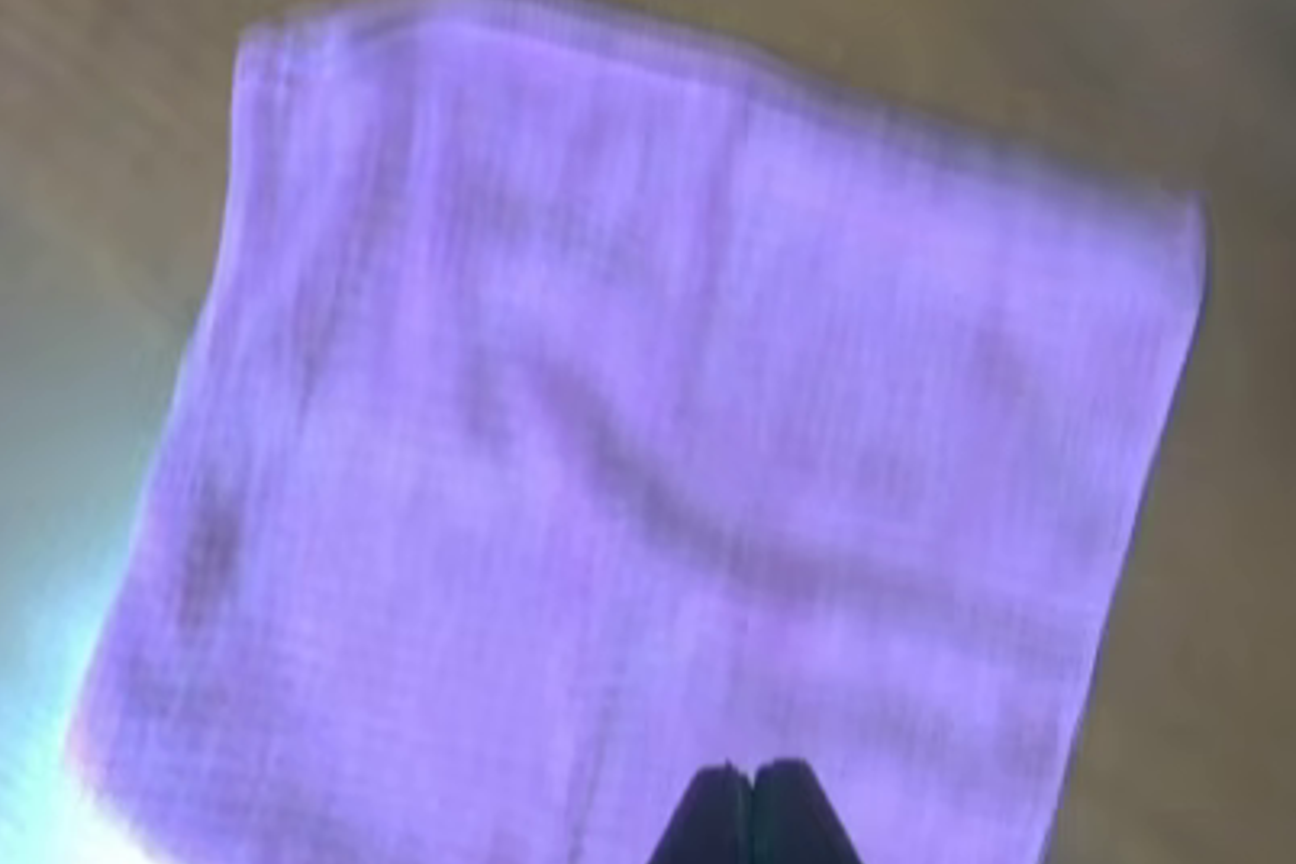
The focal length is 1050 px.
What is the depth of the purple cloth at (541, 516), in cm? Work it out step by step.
True size: about 29.0 cm
Edge pixels: (173, 411), (1090, 673)
Size in the image = sqrt((1090 - 173)^2 + (673 - 411)^2) = 954 px
Depth = focal length * true size / size in the image = 1050 * 29.0 / 954 = 31.9 cm
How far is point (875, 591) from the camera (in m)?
0.315
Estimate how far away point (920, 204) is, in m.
0.311
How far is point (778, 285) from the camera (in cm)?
31.2
